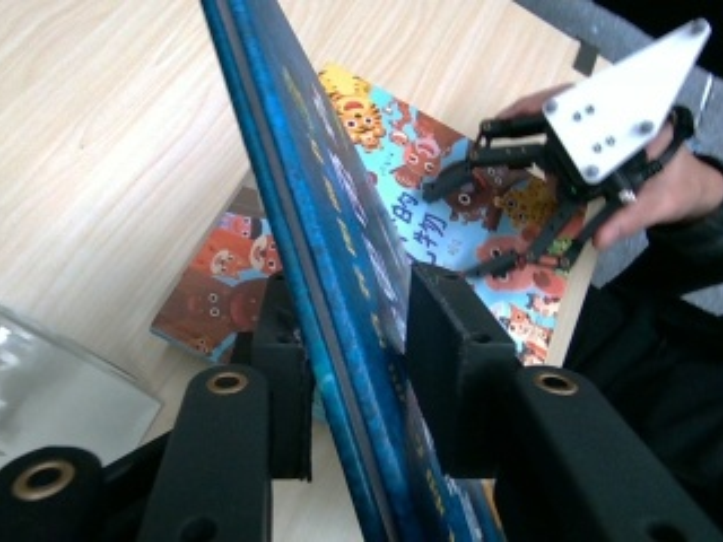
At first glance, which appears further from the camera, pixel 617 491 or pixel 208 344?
pixel 208 344

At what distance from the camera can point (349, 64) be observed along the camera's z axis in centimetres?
45.9

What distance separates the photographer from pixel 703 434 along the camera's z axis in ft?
1.370

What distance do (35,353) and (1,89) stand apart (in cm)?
21.2

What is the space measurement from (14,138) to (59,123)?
0.112 feet

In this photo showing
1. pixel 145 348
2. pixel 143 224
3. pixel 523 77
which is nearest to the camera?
pixel 145 348

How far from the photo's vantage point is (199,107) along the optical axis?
0.399m

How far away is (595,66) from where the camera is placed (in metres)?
0.551

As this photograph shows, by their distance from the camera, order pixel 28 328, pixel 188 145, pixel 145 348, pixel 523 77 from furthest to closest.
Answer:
pixel 523 77
pixel 188 145
pixel 145 348
pixel 28 328

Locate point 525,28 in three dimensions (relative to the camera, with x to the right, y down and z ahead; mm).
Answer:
(174, -261, 541)

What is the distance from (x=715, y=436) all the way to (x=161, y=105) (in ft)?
1.703

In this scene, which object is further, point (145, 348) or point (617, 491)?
point (145, 348)

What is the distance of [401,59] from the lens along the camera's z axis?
1.570 ft

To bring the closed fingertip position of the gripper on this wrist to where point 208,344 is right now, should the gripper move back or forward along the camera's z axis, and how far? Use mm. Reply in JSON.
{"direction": "forward", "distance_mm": 193}

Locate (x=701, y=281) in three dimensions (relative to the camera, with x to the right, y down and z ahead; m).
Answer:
(0.387, 0.012, 0.593)

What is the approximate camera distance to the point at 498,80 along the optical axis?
19.85 inches

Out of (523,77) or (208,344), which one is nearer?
(208,344)

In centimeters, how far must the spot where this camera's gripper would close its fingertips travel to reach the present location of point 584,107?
23.2

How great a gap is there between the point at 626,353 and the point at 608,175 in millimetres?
300

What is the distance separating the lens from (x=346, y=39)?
468 mm

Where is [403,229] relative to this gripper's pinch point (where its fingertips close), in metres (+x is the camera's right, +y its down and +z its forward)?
(0.031, -0.039, 0.265)

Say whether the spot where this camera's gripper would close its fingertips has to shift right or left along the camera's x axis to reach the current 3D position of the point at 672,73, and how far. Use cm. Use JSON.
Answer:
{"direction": "right", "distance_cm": 16.1}

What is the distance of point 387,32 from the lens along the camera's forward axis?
485mm

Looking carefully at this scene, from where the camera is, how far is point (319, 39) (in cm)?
45.9

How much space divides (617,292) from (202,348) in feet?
1.687

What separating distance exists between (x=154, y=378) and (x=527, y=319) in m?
0.273

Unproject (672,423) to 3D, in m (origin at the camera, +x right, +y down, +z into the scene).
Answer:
(0.262, 0.130, 0.438)
